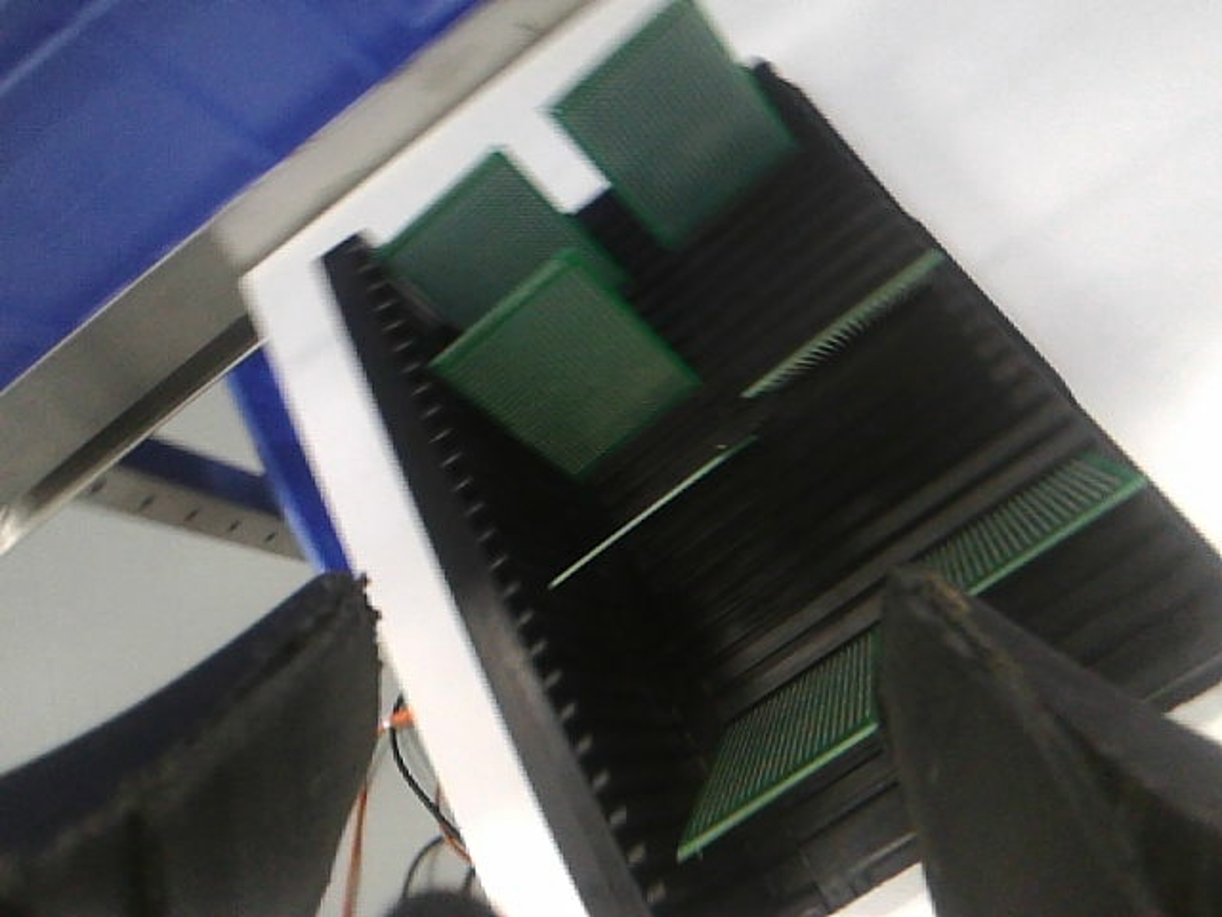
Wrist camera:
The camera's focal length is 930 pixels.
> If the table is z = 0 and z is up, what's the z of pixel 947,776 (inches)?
Approximately 8.8 inches.
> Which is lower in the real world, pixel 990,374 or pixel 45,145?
Pixel 990,374.
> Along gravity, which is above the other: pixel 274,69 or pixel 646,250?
Pixel 274,69.
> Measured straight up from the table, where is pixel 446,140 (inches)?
Approximately 0.0 inches.
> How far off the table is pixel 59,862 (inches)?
Approximately 11.1 inches.
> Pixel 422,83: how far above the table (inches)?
Approximately 0.8 inches.
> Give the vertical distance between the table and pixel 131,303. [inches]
Approximately 1.2 inches.
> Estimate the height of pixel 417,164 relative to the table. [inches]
Approximately 0.0 inches.
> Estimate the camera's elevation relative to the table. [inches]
Approximately 12.9 inches.
